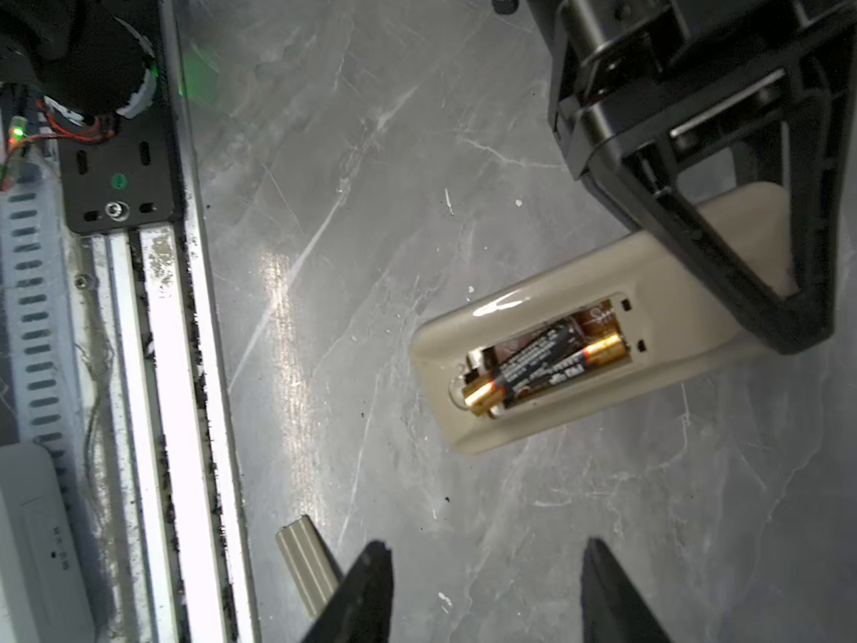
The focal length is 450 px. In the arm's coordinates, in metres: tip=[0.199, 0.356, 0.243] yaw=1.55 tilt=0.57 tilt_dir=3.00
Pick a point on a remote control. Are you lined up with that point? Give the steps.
Remote control: at (668, 340)
Spot straight below the gripper: (454, 415)
Offset right in the picture ≈ 0.062 m
Offset up in the picture ≈ 0.044 m
Picture right, in the arm's axes = (cos(yaw), sin(yaw)) = (cos(1.55), sin(1.55)) = (0.021, 1.000)
Picture up, in the arm's axes = (-sin(yaw), cos(yaw)) = (-1.000, 0.021)
Move = offset right × picture right + offset up × picture up = 0.062 × (0.021, 1.000) + 0.044 × (-1.000, 0.021) = (-0.043, 0.063) m
New position = tip + move = (0.199, 0.356) + (-0.043, 0.063) = (0.156, 0.419) m
Length of the move = √((-0.043)² + 0.063²) = 0.076 m
Lined up (within 0.02 m)? 0.076 ≥ 0.02, so no
